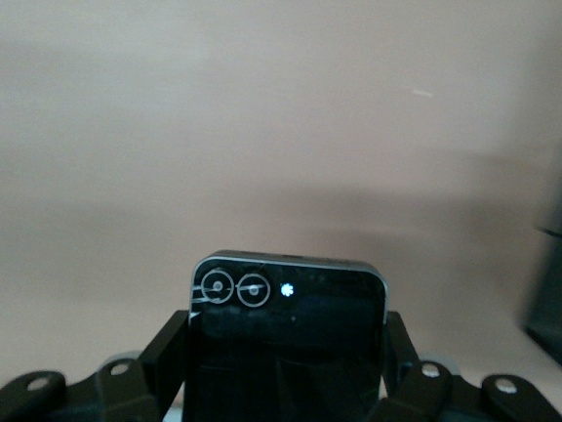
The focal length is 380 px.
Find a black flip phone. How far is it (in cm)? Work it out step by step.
Position in the image: (287, 328)
Opposite edges: (190, 335), (381, 347)
Span in pixels = √((381 - 190)² + (347 - 335)²) = 191 px
Real span ≈ 7.1 cm
Distance = focal length · real span / span in pixels = 380 · 7.1 / 191 = 14.1 cm
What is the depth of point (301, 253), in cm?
35.6
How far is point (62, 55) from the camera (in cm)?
31.8
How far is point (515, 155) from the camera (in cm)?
35.0
